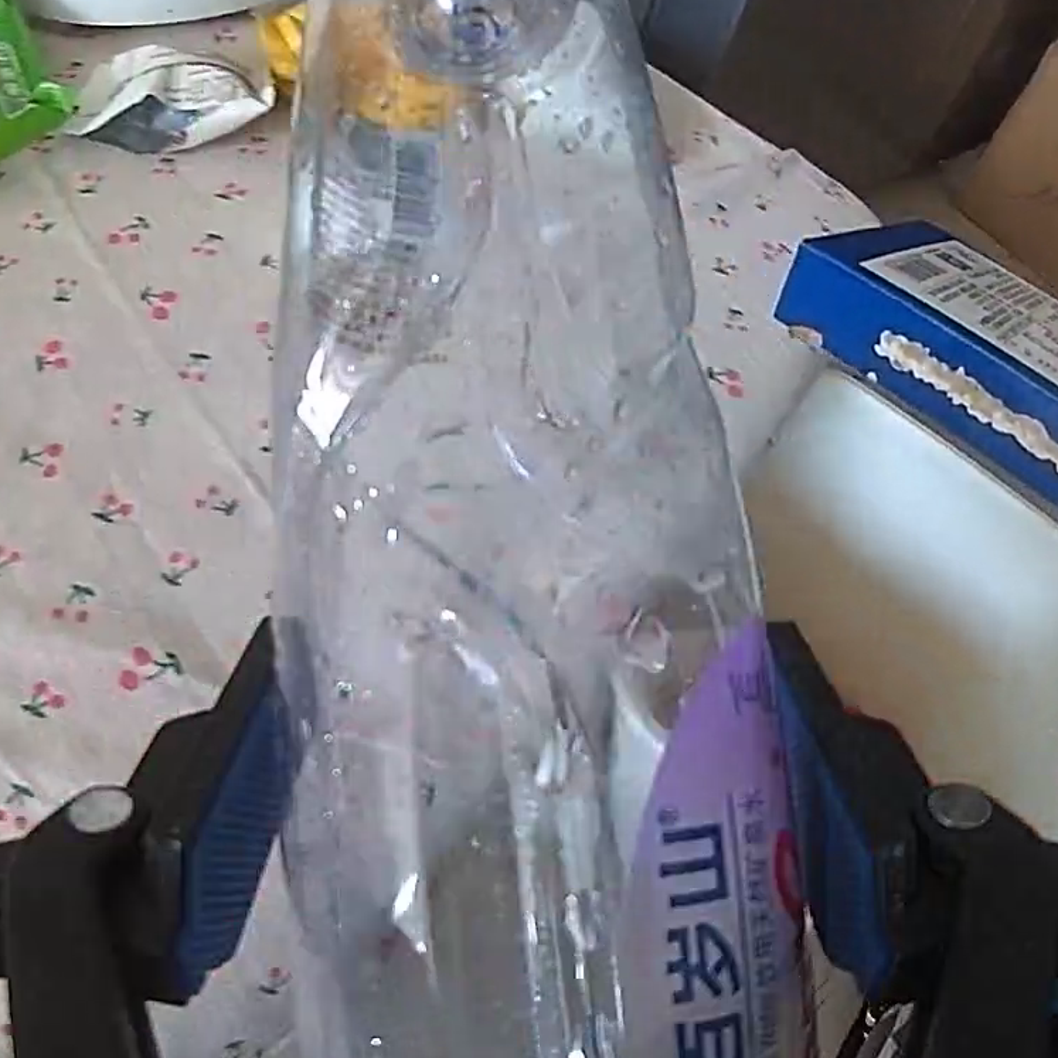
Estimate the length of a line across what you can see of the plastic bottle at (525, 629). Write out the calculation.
True size ≈ 6.1 cm
Edge pixels: (280, 654), (759, 607)
Size in pixels = √((759 − 280)² + (654 − 607)²) = 481 px
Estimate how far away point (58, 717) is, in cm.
19.9
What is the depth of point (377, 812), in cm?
9.1
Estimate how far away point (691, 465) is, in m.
0.115
